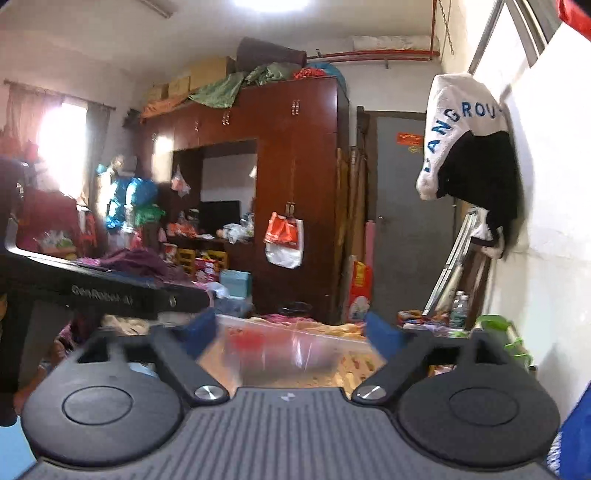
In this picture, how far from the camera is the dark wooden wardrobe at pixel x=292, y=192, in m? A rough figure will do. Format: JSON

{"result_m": 2.4}

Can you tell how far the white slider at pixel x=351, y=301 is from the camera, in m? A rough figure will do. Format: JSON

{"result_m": null}

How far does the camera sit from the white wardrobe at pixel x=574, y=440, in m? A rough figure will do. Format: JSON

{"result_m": null}

